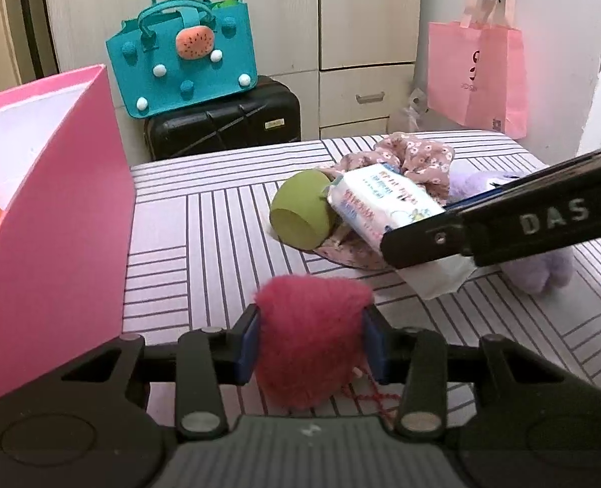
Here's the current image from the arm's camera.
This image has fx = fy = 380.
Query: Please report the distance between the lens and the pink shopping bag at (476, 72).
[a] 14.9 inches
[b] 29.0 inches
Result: b
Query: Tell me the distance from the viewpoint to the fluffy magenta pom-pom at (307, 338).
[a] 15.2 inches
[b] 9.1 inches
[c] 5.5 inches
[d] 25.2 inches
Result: c
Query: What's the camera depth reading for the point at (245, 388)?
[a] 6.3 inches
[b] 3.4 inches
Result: a
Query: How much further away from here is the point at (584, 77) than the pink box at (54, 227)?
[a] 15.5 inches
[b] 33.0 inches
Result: a
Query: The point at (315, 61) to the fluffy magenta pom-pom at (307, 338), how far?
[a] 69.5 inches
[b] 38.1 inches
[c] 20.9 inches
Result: b
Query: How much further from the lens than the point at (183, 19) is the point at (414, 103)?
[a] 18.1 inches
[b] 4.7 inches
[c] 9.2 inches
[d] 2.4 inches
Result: a
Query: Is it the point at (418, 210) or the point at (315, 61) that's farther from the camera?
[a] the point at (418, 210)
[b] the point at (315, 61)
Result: b
